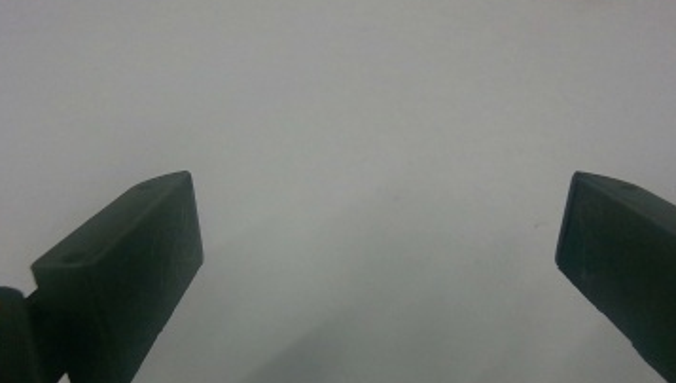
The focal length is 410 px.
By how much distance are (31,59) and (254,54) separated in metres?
0.12

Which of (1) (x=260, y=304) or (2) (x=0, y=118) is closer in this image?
(1) (x=260, y=304)

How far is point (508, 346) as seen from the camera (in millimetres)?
122

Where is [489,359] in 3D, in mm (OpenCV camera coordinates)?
(45, 50, 119)

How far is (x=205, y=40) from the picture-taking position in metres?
0.24

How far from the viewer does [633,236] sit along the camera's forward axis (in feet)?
0.23

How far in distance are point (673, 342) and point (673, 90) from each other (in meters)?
0.18

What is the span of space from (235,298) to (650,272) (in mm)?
111

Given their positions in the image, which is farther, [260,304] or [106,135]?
[106,135]

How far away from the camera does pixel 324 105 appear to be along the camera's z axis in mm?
194

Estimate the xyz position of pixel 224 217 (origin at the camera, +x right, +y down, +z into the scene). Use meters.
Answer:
(-0.042, 0.009, 0.153)

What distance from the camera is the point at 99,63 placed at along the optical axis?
228mm

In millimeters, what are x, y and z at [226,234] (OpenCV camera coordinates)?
(-40, 15, 148)

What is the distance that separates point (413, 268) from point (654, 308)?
76 millimetres

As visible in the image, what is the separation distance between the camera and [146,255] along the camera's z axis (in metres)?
0.07

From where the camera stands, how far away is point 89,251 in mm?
64

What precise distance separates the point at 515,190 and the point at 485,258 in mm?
34

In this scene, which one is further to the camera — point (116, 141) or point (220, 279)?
point (116, 141)

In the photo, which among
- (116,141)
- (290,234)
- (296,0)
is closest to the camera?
(290,234)

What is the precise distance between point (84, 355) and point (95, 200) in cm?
11.2

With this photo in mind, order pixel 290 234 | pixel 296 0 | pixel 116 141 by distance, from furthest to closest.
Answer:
pixel 296 0
pixel 116 141
pixel 290 234

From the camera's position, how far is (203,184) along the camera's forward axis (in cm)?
16.4

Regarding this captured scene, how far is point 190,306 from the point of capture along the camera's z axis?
134mm
